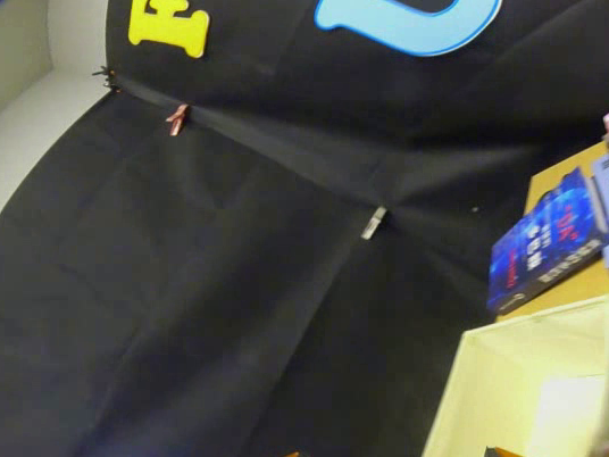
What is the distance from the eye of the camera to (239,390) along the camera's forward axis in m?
0.82

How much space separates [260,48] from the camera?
0.88 m

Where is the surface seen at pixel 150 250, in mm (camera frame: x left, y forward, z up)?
(432, 984, -48)

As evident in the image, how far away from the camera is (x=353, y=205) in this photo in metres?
1.12

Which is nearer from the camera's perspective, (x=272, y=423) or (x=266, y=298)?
(x=272, y=423)

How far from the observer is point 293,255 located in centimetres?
101.8

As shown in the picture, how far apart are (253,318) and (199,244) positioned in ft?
0.92

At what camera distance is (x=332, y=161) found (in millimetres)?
1114

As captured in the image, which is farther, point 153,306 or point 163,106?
point 163,106

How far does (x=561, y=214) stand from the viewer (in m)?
0.48

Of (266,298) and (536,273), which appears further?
(266,298)

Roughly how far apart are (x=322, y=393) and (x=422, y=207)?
26.24 inches

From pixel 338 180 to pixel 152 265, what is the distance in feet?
1.96

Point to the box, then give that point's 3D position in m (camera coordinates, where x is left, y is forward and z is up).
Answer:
[557, 428], at (-0.292, 0.303, -0.263)

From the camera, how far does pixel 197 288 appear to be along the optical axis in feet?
3.08

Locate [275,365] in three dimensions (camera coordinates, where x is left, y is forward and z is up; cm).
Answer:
(8.3, 85.8, -37.6)

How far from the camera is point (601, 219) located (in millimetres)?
395

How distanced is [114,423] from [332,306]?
68.6 cm
